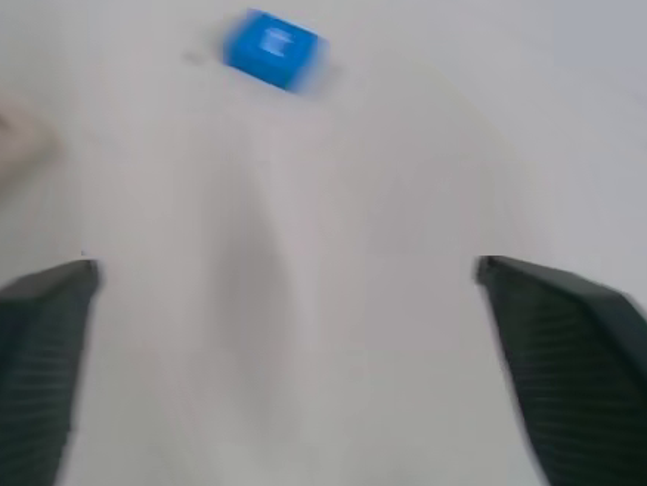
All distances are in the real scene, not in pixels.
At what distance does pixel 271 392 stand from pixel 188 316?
0.032 metres

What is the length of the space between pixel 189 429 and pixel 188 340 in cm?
2.5

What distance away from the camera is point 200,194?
191mm

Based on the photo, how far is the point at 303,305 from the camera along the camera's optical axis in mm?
176

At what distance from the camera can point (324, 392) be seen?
16.1 centimetres

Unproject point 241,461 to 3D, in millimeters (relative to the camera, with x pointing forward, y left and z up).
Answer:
(145, 21, -55)

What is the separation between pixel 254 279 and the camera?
0.178 metres

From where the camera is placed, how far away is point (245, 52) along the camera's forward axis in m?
0.225

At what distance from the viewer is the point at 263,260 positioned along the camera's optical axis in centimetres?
18.3

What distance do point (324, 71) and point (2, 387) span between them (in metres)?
0.206

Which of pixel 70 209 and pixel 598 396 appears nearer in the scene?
pixel 598 396

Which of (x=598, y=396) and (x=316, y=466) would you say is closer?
(x=598, y=396)

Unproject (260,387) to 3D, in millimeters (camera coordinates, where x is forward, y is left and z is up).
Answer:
(158, 17, -39)

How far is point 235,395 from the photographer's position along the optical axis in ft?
0.506

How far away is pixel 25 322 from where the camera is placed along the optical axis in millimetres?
67

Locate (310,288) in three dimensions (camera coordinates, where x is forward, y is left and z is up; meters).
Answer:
(0.181, 0.004, -0.014)

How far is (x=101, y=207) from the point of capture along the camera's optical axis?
0.178 m

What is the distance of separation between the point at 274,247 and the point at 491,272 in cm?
9.3

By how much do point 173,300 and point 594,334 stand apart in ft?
0.390

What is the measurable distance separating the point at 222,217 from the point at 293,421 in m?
0.069
